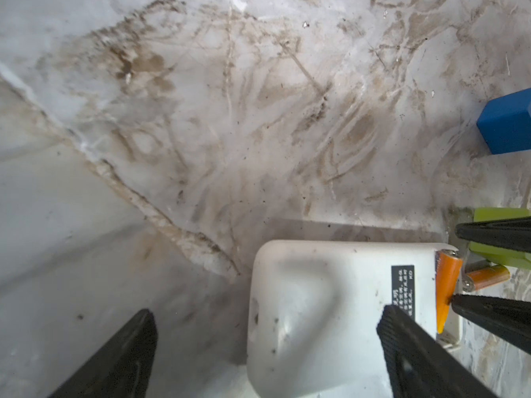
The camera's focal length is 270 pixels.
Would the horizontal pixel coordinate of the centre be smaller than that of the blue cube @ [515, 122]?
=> yes
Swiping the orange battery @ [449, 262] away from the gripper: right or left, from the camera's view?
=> right
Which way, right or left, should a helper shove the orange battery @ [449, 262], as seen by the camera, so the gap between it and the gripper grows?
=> right
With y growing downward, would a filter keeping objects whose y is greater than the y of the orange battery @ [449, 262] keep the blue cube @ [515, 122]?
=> no
